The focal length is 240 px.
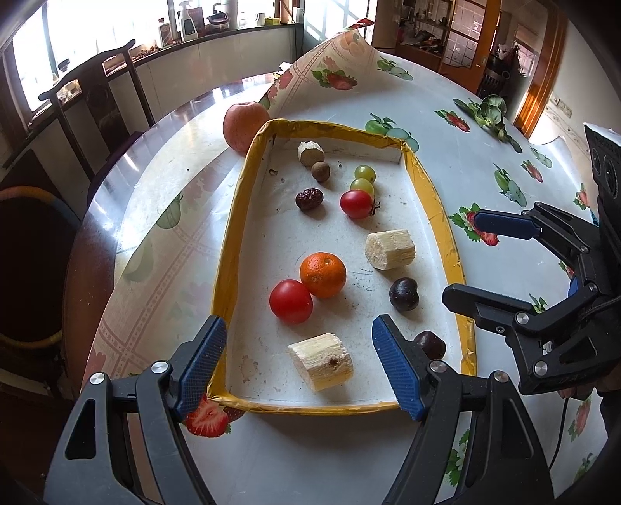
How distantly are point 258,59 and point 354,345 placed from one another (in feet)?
5.556

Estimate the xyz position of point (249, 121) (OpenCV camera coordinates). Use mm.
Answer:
(-64, -172, 269)

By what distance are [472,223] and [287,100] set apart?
0.353 metres

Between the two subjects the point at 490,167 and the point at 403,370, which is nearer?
the point at 403,370

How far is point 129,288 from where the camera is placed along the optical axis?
14.6cm

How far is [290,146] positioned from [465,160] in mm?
305

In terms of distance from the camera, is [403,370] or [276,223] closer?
[403,370]

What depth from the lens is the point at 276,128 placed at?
0.873 feet

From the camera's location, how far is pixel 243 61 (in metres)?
1.091

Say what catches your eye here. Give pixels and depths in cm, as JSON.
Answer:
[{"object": "wrinkled red date", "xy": [309, 199], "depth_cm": 23.1}, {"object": "apple", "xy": [245, 125], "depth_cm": 27.1}, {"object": "mandarin", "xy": [323, 274], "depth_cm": 17.1}, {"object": "glossy white tablecloth", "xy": [446, 128], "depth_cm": 34.2}, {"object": "brown round fruit", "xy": [320, 172], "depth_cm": 25.3}]

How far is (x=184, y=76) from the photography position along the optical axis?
2.866 ft

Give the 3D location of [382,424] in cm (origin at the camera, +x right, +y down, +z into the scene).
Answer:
(6.3, 12.7, 13.9)

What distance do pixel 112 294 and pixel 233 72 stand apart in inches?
59.29

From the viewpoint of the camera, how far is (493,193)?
0.292m

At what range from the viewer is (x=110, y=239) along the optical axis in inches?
10.37

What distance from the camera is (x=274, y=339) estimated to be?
17.3 cm

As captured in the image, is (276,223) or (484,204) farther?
(484,204)

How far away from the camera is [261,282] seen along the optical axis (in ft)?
0.653
